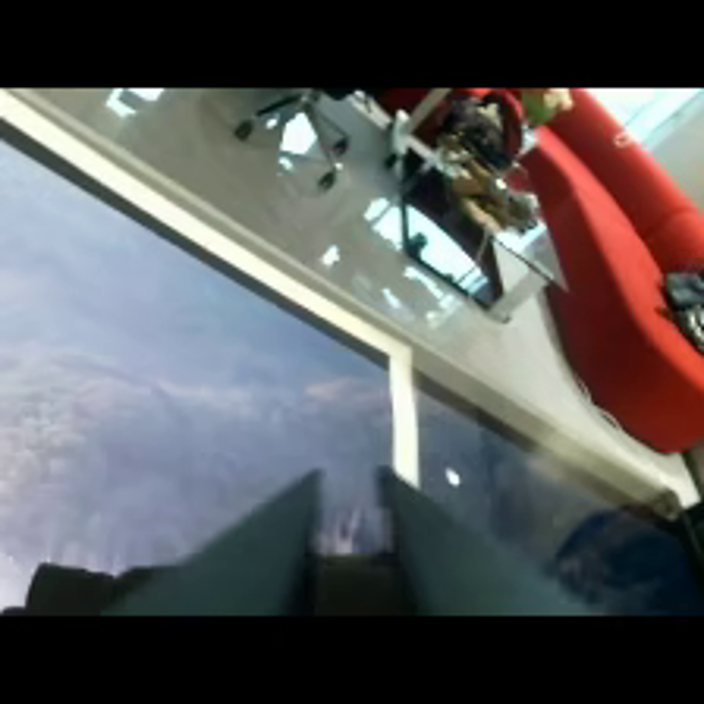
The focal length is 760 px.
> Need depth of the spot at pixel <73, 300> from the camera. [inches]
27.9 inches
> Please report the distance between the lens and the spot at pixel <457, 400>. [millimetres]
1039 millimetres
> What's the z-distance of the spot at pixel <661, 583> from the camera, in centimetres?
106.0 centimetres
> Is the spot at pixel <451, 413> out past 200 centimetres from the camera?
nope
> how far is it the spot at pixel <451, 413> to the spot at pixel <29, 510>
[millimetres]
597 millimetres
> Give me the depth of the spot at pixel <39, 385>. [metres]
0.624 metres
